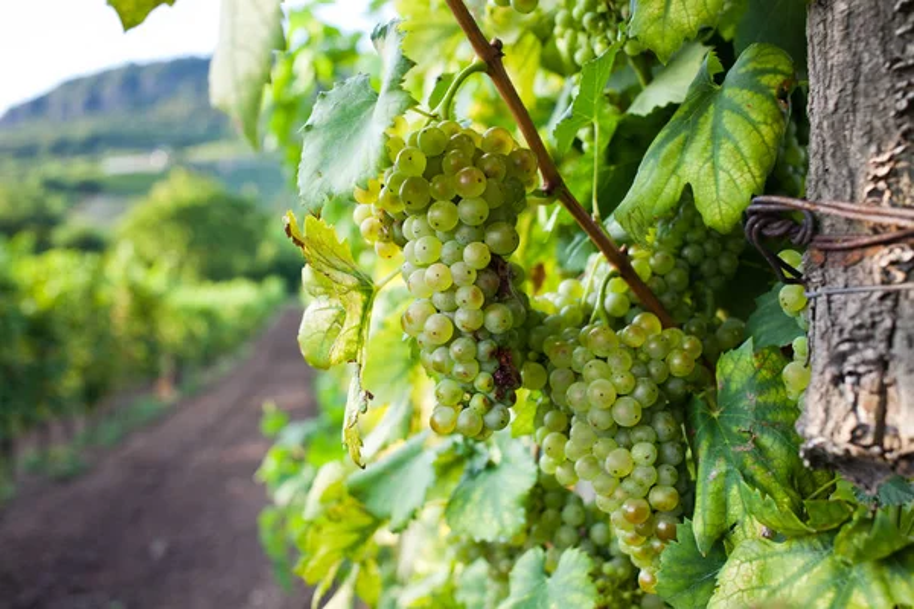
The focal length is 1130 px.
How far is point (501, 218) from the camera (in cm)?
55.3
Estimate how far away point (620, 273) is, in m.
0.587
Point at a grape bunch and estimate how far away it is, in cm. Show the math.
Pixel: (462, 264)
Edge pixels: (447, 121), (477, 437)
Size in pixels = sqrt((477 - 447)^2 + (437 - 121)^2) = 317 px
Actual size ≈ 15.3 cm
Depth = focal length * actual size / size in pixels = 1130 * 15.3 / 317 = 54.5 cm
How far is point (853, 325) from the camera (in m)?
0.448
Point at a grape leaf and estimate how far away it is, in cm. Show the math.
Pixel: (744, 442)
Edge pixels: (709, 550), (760, 350)
Size in pixels = sqrt((760 - 709)^2 + (550 - 350)^2) = 206 px
Actual size ≈ 9.7 cm
Depth = focal length * actual size / size in pixels = 1130 * 9.7 / 206 = 53.2 cm
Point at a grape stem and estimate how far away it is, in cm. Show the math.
Pixel: (456, 87)
Edge pixels: (436, 114), (479, 61)
Size in pixels = sqrt((479 - 436)^2 + (114 - 61)^2) = 68 px
Actual size ≈ 3.5 cm
Depth = focal length * actual size / size in pixels = 1130 * 3.5 / 68 = 58.2 cm
